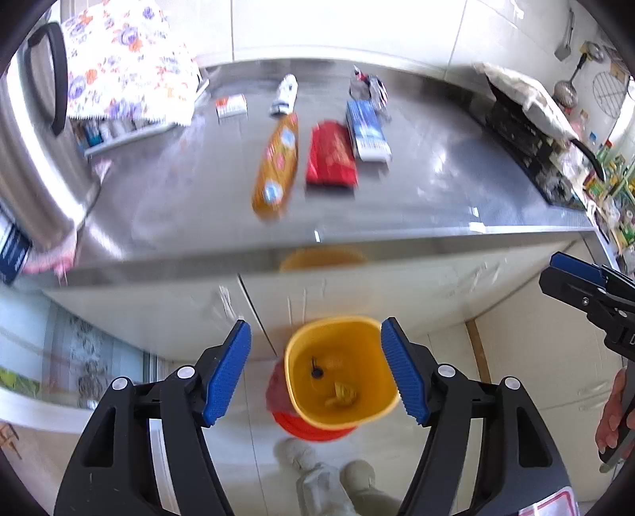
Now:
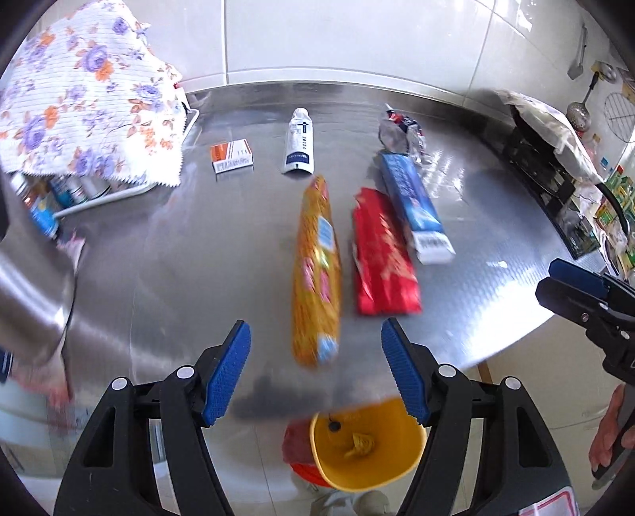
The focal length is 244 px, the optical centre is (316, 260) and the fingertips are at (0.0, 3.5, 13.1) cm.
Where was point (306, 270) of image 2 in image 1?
[268, 153]
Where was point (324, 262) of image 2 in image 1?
[282, 151]
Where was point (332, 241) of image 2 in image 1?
[293, 143]
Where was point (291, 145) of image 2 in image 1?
[277, 97]
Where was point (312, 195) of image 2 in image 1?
[283, 119]
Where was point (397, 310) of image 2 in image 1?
[336, 182]
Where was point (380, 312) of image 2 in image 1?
[321, 182]
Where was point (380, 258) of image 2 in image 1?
[327, 152]
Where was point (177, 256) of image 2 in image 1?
[182, 172]
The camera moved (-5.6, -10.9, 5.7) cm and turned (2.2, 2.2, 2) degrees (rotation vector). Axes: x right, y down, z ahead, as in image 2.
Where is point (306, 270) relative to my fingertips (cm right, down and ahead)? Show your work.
Match in image 1: (268, 153)
Lens distortion: too large to triangulate
Depth ≈ 17.9 cm
Right of the camera = (x − centre x) × depth ÷ focal length = (306 − 316) × 17.9 ÷ 244 = -0.7 cm
Down from the camera = (y − centre y) × depth ÷ focal length = (270 − 260) × 17.9 ÷ 244 = 0.7 cm
Offset = (right, down, depth) − fingertips = (-0.7, 0.7, 17.9) − (0.0, 3.5, 13.1) = (-0.7, -2.8, 4.8) cm
Would closing now pinch that exact spot? no
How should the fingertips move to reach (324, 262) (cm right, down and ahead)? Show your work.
Match in image 1: (282, 151)
Lens distortion: too large to triangulate
Depth ≈ 18.9 cm
Right of the camera = (x − centre x) × depth ÷ focal length = (324 − 316) × 18.9 ÷ 244 = 0.6 cm
Down from the camera = (y − centre y) × depth ÷ focal length = (262 − 260) × 18.9 ÷ 244 = 0.2 cm
Offset = (right, down, depth) − fingertips = (0.6, 0.2, 18.9) − (0.0, 3.5, 13.1) = (0.6, -3.3, 5.8) cm
Would closing now pinch that exact spot? no
